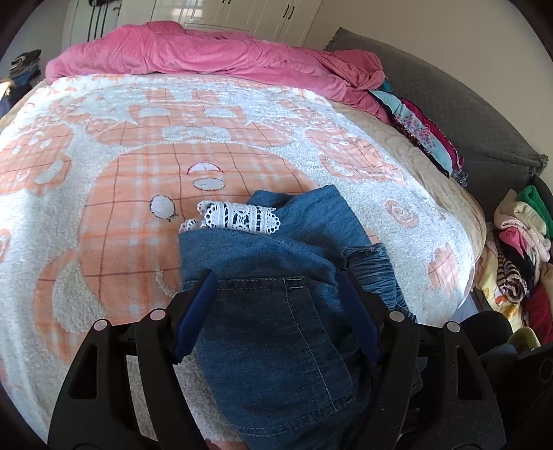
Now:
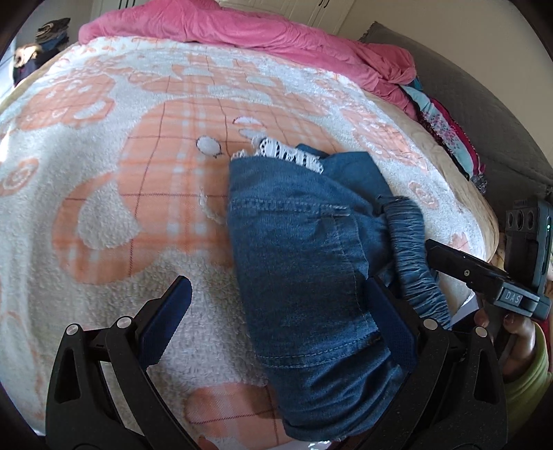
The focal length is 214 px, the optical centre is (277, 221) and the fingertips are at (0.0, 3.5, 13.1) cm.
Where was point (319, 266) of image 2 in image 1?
[270, 349]
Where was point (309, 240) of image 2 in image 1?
[261, 320]
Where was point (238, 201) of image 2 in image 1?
[187, 284]
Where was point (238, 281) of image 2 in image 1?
[199, 363]
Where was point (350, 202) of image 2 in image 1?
[308, 266]
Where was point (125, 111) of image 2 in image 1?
[81, 172]
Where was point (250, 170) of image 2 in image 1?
[196, 248]
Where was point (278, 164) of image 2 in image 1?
[224, 237]
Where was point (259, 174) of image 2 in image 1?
[204, 252]
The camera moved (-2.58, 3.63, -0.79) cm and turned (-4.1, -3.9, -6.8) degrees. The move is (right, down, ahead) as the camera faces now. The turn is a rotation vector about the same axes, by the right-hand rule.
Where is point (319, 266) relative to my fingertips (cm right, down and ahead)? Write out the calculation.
Same point in image 1: (270, 349)
Lens distortion: too large to triangulate
Depth ≈ 11.0 cm
Right of the camera ≈ 2.3 cm
Down from the camera ≈ 2.4 cm
From the fingertips = (right, down, depth) − fingertips = (2.3, 2.4, 11.0) − (0.0, 3.5, 13.1) = (2.3, -1.1, -2.1) cm
If I closed now, would that point be between the fingertips? maybe
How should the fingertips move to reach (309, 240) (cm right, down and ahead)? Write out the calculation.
Same point in image 1: (261, 320)
Lens distortion: too large to triangulate
Depth ≈ 12.0 cm
Right of the camera = (x − centre x) × depth ÷ focal length = (309 − 277) × 12.0 ÷ 214 = 1.8 cm
Down from the camera = (y − centre y) × depth ÷ focal length = (240 − 221) × 12.0 ÷ 214 = 1.1 cm
From the fingertips = (right, down, depth) − fingertips = (1.8, 1.1, 12.0) − (0.0, 3.5, 13.1) = (1.8, -2.4, -1.1) cm
If I closed now, would that point be between the fingertips? no
